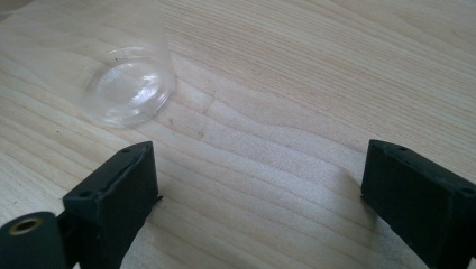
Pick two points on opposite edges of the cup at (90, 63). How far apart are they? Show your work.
Actual size ≈ 8.5 cm
Endpoints: (17, 63), (171, 63)
Size in pixels = 171 - 17 = 154 px
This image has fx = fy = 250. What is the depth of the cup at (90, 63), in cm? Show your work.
Distance from the camera = focal length · actual size / size in pixels = 250 · 8.5 / 154 = 13.8 cm
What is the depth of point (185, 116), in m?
0.12
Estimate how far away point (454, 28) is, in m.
0.15
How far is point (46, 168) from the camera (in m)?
0.10
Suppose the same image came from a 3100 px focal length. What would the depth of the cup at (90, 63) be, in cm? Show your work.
Distance from the camera = focal length · actual size / size in pixels = 3100 · 8.5 / 154 = 171.1 cm
